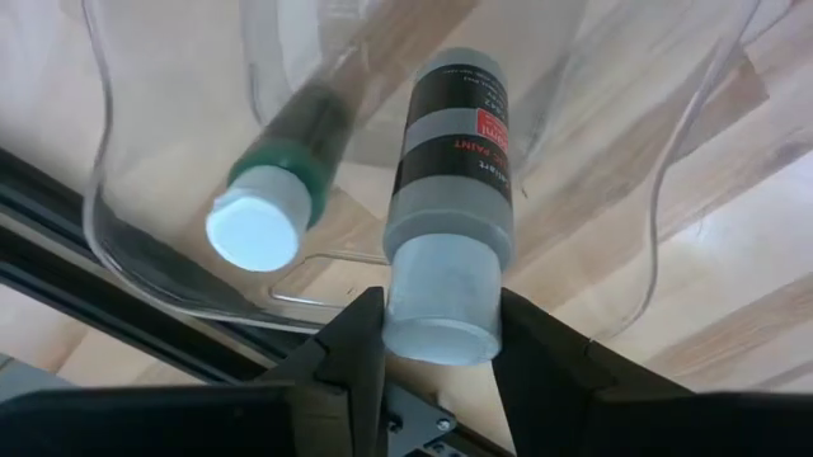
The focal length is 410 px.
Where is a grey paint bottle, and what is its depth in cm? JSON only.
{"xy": [450, 222], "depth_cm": 9.5}
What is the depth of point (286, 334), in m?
0.285
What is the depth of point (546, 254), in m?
0.251
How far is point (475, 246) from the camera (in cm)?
9.4
